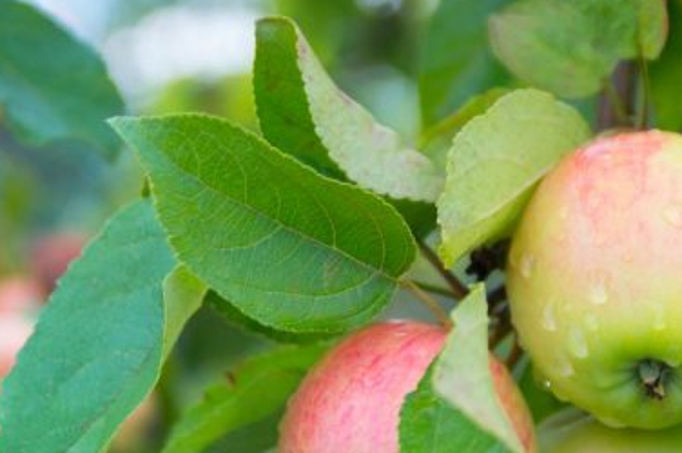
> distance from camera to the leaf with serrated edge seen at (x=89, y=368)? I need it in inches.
22.9 in
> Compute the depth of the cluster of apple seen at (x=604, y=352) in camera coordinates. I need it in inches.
22.0 in
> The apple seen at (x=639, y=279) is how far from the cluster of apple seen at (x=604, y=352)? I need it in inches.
0.7 in
